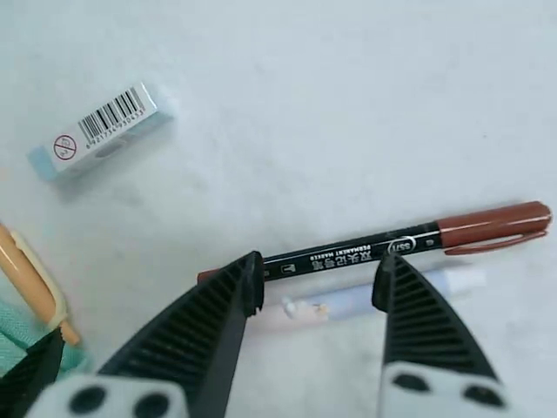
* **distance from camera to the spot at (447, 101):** 6.1 inches
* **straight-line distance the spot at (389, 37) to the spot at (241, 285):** 4.4 inches
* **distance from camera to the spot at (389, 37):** 6.1 inches
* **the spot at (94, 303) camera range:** 7.1 inches
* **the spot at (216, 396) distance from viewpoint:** 3.5 inches
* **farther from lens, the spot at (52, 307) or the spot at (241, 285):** the spot at (52, 307)
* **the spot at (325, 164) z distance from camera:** 6.4 inches
